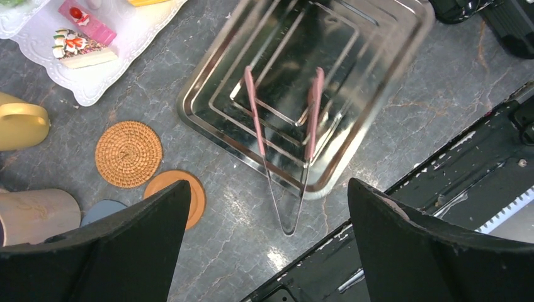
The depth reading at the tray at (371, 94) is 403 mm.
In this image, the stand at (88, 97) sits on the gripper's left.
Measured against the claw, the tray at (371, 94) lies right.
